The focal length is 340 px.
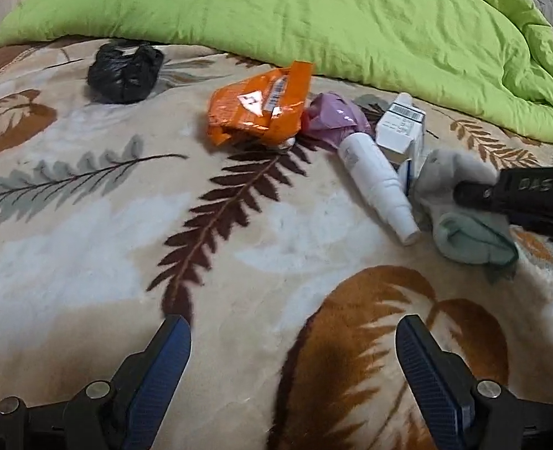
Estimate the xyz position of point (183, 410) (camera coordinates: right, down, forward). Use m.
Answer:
(-0.037, 0.071, 0.114)

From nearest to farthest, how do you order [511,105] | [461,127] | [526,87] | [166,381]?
[166,381], [461,127], [511,105], [526,87]

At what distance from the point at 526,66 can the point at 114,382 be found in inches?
31.33

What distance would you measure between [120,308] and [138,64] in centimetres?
24.2

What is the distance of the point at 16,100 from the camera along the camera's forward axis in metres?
0.26

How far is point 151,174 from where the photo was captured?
212 mm

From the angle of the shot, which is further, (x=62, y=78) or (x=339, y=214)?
(x=62, y=78)

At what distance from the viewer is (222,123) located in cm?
22.0

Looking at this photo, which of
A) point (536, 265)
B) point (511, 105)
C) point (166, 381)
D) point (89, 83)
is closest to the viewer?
point (166, 381)

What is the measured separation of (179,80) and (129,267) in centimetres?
26.8

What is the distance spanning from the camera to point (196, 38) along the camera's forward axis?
0.41 meters

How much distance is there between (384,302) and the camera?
0.17 meters

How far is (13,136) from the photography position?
0.23 m

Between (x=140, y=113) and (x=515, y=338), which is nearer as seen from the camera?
(x=515, y=338)

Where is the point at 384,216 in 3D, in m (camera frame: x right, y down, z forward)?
(0.073, -0.006, 0.224)

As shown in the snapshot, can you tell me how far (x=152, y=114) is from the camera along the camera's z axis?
0.26 metres

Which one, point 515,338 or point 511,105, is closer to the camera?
point 515,338

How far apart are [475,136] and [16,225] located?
50.8 cm

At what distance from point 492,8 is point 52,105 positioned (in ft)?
2.63

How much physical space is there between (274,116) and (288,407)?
17.6 cm

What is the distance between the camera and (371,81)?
0.44 metres

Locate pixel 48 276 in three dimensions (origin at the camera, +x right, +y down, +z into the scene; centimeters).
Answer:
(-11.8, 2.6, 14.5)

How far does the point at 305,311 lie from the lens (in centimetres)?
16.2
